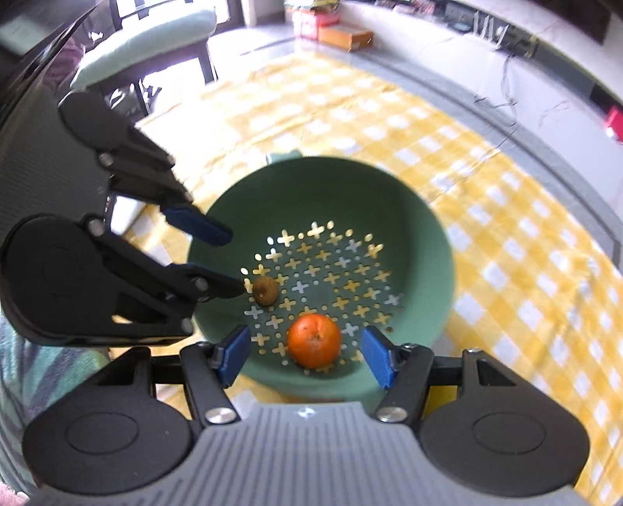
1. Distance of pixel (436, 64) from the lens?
126.5 cm
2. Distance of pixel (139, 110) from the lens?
115.5 cm
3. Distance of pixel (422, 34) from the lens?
118.4 cm
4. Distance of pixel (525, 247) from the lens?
29.0 cm
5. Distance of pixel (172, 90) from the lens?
139.4 cm
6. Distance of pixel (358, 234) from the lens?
29.2 cm
